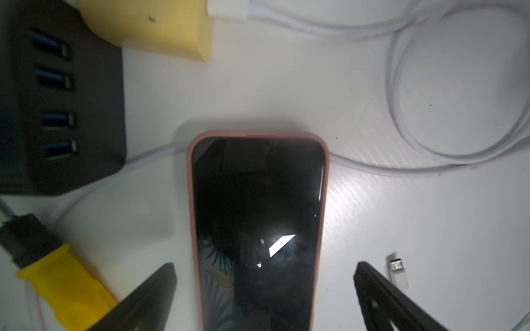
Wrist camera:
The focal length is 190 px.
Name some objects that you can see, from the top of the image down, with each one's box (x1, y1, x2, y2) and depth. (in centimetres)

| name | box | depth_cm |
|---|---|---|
| yellow plug adapter | [78, 0, 213, 61] | 7.0 |
| smartphone with pink case | [187, 131, 329, 331] | 10.0 |
| small white USB connector | [389, 259, 409, 294] | 13.4 |

